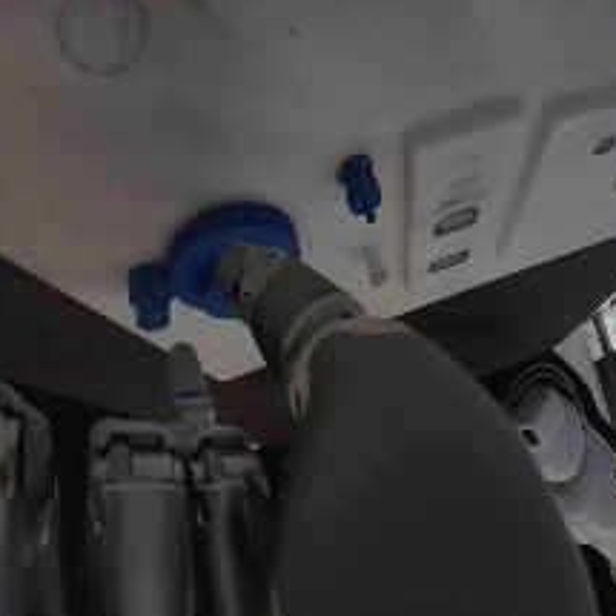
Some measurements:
> I'd like the distance from the camera to the surface at (x=21, y=279). [m] Reply in plain English.
About 0.146 metres from the camera.
> Which lies at the greater depth: the surface at (x=545, y=7) or the surface at (x=67, y=244)? Reply in plain English.
The farther one is the surface at (x=67, y=244).
> which is nearer, the surface at (x=319, y=256) or the surface at (x=356, y=58)
Reply in plain English.
The surface at (x=356, y=58) is in front.
> How much distance separates the camera from the surface at (x=408, y=78) in m? Reply in plain English.
0.124 metres, roughly.
> What's the distance to the surface at (x=124, y=236) from the camera position in m? Reply in plain English.
That's 0.147 metres.
> What's the as-the-crow-flies distance from the surface at (x=356, y=58) to the surface at (x=67, y=244) in m? Reply in plain English.
Around 0.122 metres.
